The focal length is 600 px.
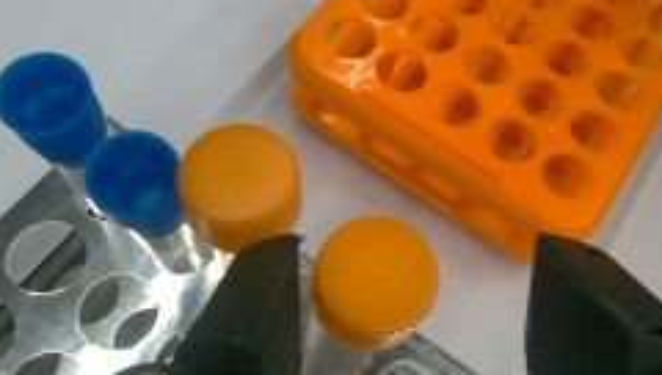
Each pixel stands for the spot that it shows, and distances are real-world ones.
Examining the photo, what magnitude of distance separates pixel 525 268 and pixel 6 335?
0.593 ft

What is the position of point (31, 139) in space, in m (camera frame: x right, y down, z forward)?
(-0.052, -0.008, 0.109)

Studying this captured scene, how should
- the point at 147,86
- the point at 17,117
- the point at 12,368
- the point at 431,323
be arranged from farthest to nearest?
the point at 147,86
the point at 431,323
the point at 12,368
the point at 17,117

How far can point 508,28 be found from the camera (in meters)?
0.231

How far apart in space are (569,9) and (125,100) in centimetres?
18.3

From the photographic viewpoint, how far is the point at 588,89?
21.7cm

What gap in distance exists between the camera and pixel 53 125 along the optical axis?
0.365 feet

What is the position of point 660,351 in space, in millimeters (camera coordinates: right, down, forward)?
(38, 19, 65)

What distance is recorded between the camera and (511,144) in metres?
0.210

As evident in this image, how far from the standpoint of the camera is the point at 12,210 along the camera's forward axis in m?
0.155

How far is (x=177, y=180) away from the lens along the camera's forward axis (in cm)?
10.3

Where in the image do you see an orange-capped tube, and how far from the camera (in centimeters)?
(373,282), 9.5 centimeters

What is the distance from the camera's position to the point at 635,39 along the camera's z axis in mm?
231

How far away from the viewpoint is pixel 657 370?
66mm

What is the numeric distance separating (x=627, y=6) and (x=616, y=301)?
202mm

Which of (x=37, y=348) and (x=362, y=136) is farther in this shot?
(x=362, y=136)

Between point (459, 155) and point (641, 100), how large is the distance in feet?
0.250

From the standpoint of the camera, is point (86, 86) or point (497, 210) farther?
point (497, 210)
